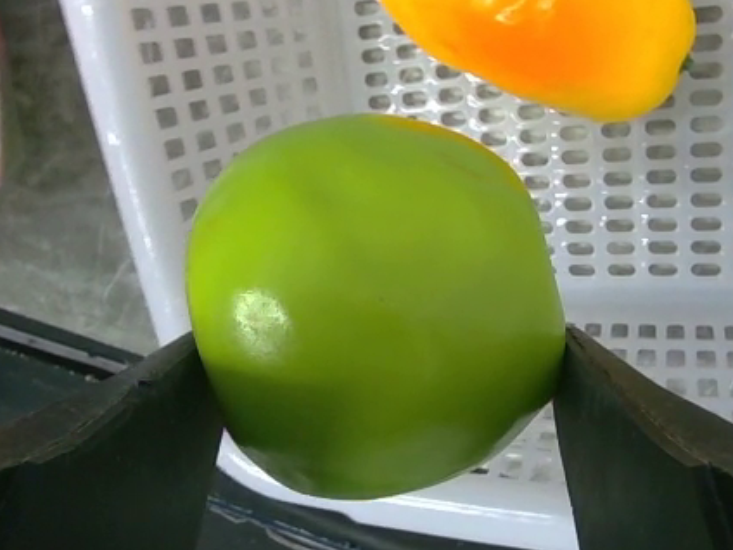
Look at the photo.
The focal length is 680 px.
The image puts the green apple at a depth of 111 mm.
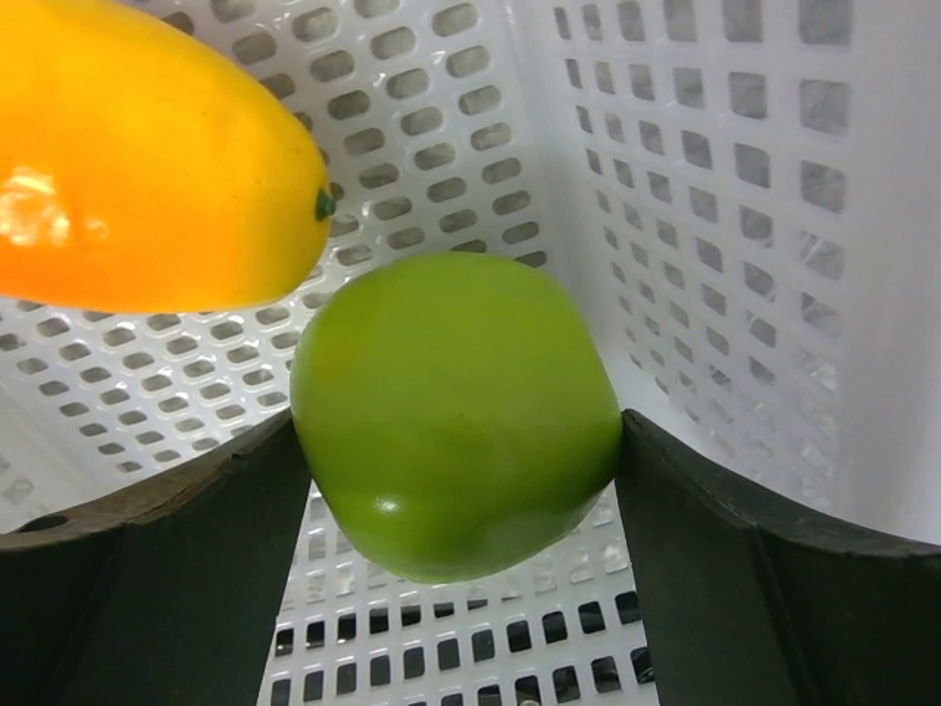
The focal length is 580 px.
The image puts the green apple at a depth of 111 mm.
